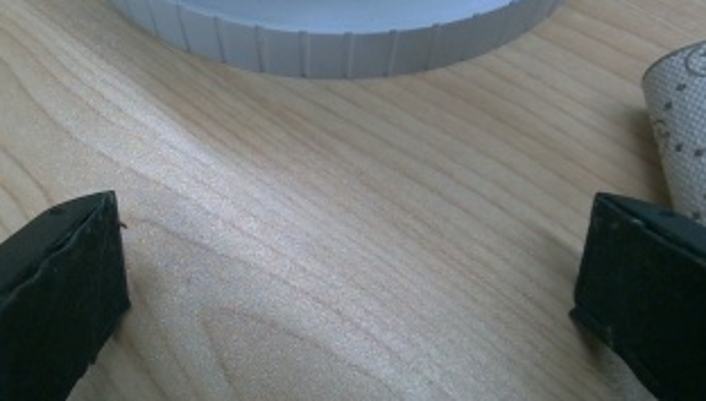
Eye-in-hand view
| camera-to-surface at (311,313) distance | 9.5 cm |
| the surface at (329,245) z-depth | 10.2 cm |
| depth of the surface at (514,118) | 11.9 cm |
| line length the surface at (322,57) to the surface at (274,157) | 2.6 cm |
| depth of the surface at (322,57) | 11.4 cm |
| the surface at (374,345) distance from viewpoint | 9.4 cm |
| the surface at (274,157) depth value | 11.0 cm |
